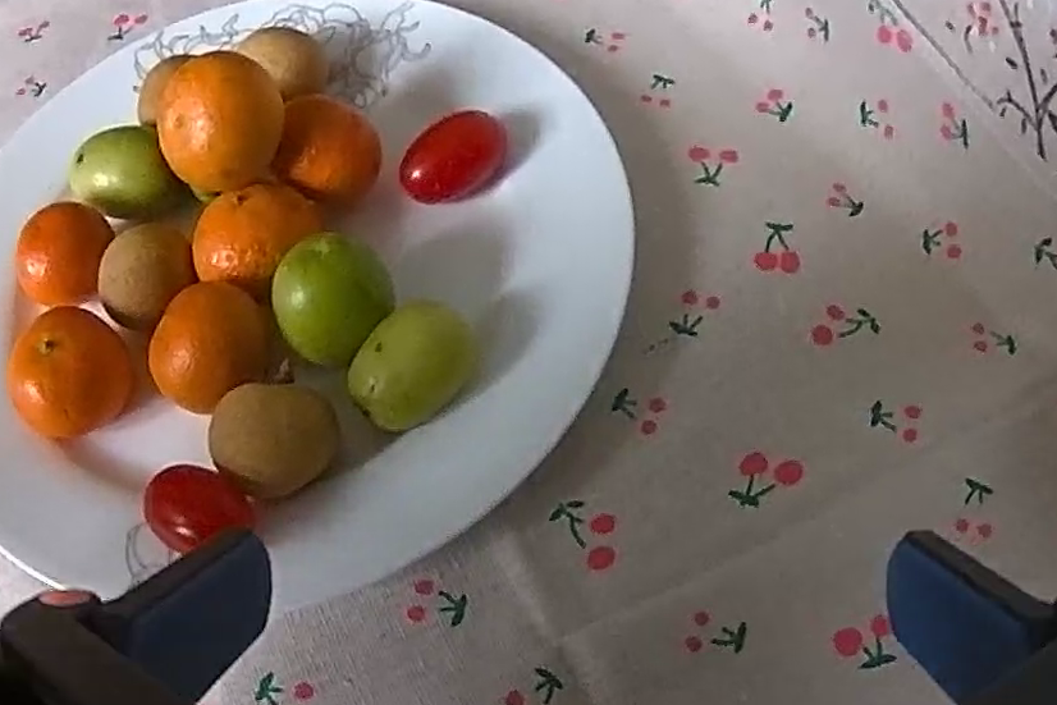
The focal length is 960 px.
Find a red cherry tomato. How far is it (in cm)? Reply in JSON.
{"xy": [458, 150], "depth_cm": 24.9}
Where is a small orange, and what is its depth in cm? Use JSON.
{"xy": [67, 364], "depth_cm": 20.8}
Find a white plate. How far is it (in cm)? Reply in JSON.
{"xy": [536, 260], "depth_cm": 24.4}
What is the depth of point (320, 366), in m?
0.220
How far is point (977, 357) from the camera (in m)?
0.229
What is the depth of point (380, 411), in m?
0.210
